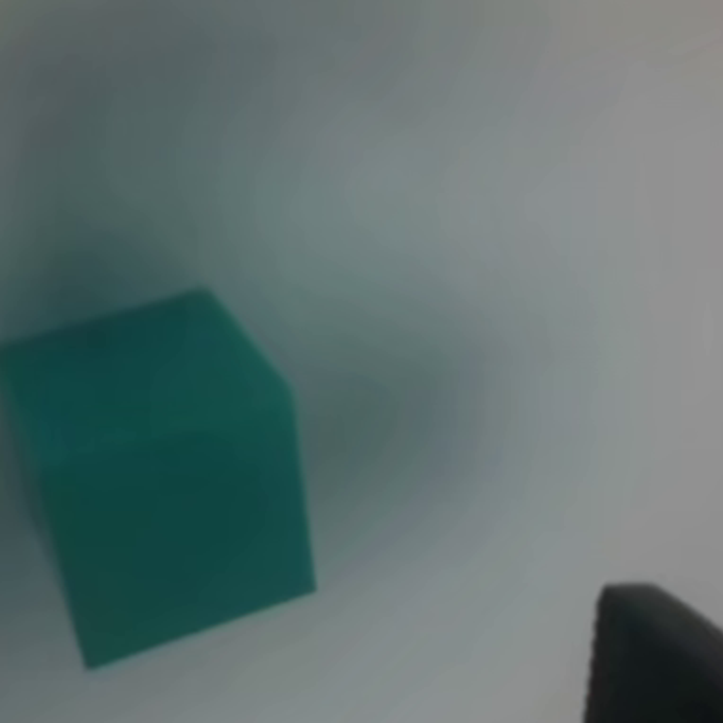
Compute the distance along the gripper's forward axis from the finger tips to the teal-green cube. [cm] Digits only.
6.1

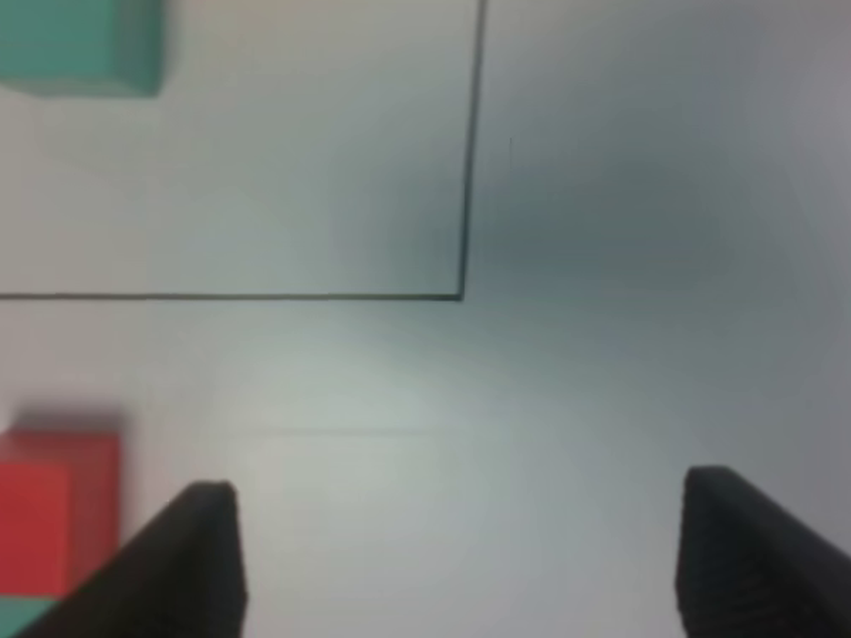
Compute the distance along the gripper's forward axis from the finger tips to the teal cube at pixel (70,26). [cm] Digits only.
16.5

